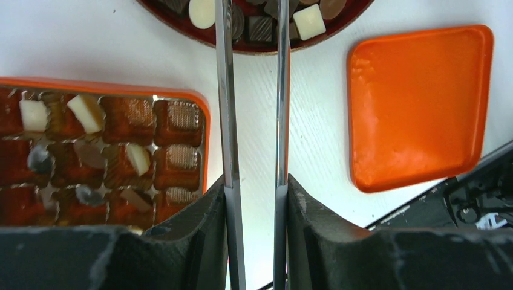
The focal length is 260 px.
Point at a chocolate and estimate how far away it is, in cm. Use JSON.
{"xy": [259, 22], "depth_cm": 25.0}
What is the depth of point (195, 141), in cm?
27.2
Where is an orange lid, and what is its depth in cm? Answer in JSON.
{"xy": [419, 72], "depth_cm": 31.0}
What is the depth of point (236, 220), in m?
0.11
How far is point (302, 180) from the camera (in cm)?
32.2
